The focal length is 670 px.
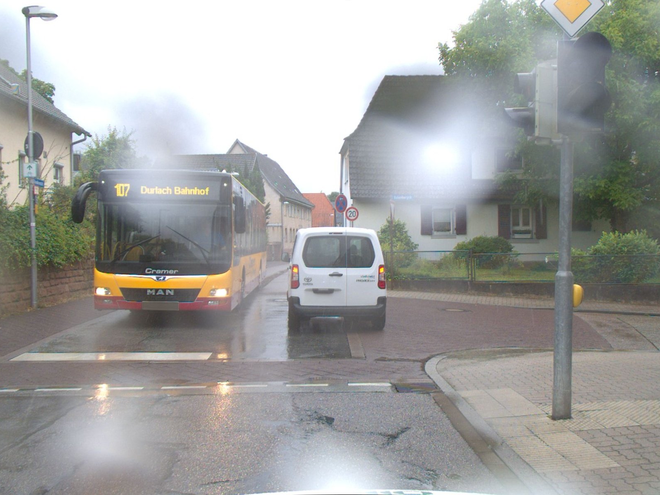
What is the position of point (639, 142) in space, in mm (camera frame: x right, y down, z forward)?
(11242, -3605, 23872)

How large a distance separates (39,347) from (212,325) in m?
3.04

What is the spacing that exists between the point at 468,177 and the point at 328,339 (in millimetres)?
20658

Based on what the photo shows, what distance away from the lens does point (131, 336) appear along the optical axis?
1213cm

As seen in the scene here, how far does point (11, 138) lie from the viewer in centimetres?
2511

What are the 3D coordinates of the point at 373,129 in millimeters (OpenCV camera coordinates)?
(2120, -5461, 32169)

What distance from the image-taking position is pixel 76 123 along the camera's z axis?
31.5 meters

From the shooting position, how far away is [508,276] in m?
23.8

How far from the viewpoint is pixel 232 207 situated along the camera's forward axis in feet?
41.5

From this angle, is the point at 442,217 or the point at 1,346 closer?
the point at 1,346

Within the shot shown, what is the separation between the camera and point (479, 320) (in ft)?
45.5

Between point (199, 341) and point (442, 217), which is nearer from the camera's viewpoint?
point (199, 341)

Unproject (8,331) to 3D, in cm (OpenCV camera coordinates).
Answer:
(-556, 139, 1166)

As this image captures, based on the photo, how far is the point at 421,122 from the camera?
1278 inches

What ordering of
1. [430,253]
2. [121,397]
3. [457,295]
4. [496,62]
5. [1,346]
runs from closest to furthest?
[496,62] < [1,346] < [121,397] < [457,295] < [430,253]

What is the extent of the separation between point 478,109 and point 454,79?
18744mm

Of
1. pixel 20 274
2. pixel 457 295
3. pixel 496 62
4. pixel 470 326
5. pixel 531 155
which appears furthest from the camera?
pixel 531 155

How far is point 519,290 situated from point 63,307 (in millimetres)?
12277

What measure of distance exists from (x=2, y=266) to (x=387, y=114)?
22.5 meters

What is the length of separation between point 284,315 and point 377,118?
22.5m

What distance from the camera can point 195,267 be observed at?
12.3 m

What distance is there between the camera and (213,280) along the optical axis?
486 inches

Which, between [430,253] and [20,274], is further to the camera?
[430,253]
